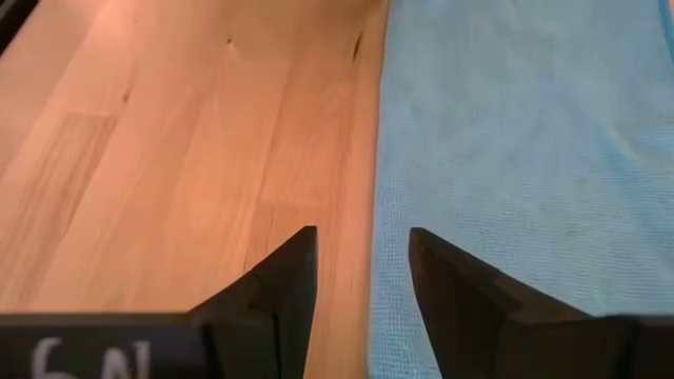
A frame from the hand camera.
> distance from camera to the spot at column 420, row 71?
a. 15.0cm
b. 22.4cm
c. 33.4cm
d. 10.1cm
b.
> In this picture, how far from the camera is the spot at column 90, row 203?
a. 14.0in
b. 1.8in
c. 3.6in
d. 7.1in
d.
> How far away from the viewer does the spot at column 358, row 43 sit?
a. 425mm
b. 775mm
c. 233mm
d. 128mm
c.
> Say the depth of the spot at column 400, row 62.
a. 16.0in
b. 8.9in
b.
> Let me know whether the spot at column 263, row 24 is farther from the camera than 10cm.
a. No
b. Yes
b.
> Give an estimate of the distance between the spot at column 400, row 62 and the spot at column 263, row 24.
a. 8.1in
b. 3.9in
b.
